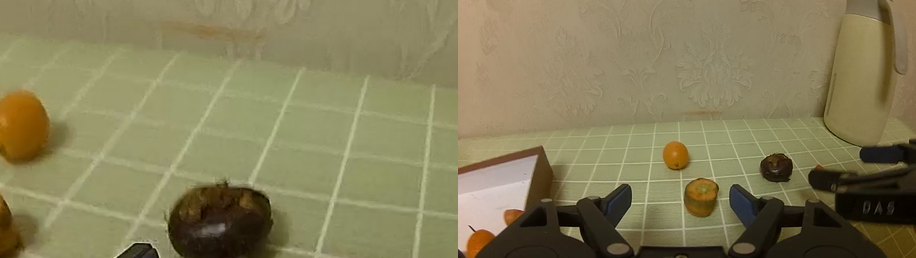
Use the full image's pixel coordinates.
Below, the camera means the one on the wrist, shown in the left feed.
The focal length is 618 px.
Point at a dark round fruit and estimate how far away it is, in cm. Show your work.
Position in the image: (220, 215)
Edge pixels: (170, 210), (267, 240)
Size in the image = √((267 - 170)² + (240 - 210)²) = 102 px
Physical size ≈ 3.9 cm
Depth = focal length × physical size / size in the image = 618 × 3.9 / 102 = 23.6 cm
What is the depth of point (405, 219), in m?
0.255
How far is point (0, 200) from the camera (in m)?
0.218
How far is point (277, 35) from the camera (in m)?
0.380
